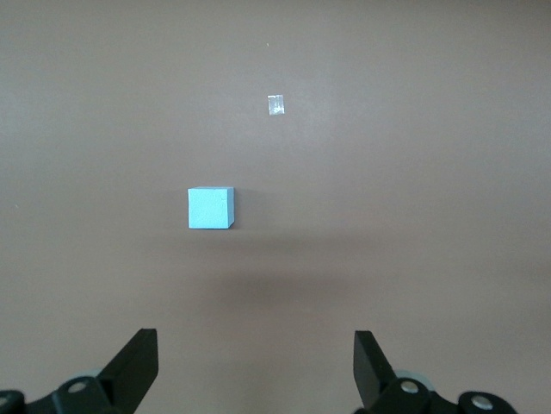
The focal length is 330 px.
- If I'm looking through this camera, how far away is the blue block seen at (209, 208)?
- ~20 in.
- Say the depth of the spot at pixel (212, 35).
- ~20 in.
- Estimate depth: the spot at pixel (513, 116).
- ~21 in.
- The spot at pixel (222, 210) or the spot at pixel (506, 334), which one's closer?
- The spot at pixel (222, 210).
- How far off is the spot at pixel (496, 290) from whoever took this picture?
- ~23 in.
